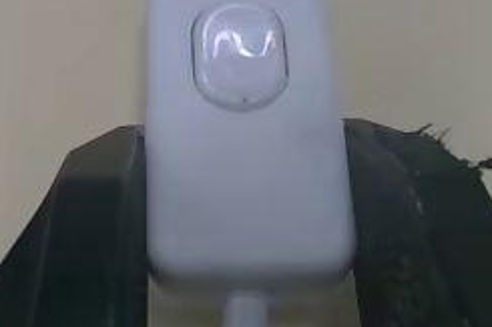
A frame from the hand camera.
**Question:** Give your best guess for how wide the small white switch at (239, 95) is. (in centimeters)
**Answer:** Around 1.0 cm across.

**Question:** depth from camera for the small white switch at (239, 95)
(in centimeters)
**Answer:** The camera is 8.8 cm from the small white switch at (239, 95).

